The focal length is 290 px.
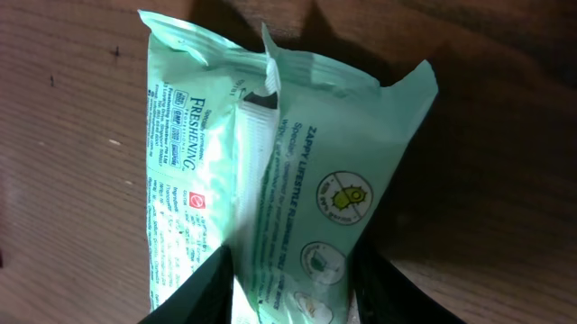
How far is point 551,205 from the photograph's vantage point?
8.0 centimetres

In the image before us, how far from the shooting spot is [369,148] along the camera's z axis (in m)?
0.07

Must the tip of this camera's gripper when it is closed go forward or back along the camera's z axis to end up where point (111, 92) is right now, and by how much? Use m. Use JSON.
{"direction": "forward", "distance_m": 0.021}

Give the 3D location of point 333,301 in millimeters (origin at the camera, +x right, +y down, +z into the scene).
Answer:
(13, 38, 77)

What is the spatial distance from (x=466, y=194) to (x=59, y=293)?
207mm

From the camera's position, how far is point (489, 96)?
7.8cm

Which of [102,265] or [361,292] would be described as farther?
[102,265]

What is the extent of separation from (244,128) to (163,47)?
0.04m

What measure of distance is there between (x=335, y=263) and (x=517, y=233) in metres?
0.06

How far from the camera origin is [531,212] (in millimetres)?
81

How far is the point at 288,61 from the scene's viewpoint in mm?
77

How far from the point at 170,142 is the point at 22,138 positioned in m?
0.11

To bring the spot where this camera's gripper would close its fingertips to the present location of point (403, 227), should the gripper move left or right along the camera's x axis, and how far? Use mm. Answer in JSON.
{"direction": "right", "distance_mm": 38}

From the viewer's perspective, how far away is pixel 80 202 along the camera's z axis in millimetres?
138

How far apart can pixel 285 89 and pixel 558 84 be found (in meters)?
0.07

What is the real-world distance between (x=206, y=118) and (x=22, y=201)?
0.14m

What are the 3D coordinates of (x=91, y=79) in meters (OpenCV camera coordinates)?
(-0.079, -0.033, 0.118)

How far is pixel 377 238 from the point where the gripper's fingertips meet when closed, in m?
0.03

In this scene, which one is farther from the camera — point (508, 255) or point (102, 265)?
point (102, 265)

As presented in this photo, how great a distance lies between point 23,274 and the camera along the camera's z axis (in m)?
0.17

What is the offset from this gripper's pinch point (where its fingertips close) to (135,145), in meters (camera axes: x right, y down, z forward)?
(-0.061, -0.041, 0.024)

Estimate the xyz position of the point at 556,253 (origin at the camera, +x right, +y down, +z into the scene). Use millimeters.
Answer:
(77, 26, 82)

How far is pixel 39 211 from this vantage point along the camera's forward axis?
0.492ft

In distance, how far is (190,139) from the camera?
0.08 meters

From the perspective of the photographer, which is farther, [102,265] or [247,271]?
[102,265]
